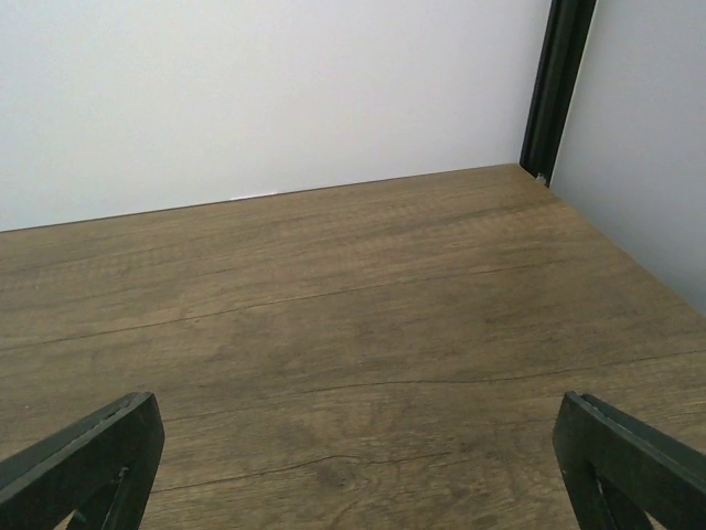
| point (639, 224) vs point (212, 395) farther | point (639, 224) |
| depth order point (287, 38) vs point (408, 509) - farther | point (287, 38) |
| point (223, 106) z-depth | 41.6 centimeters |
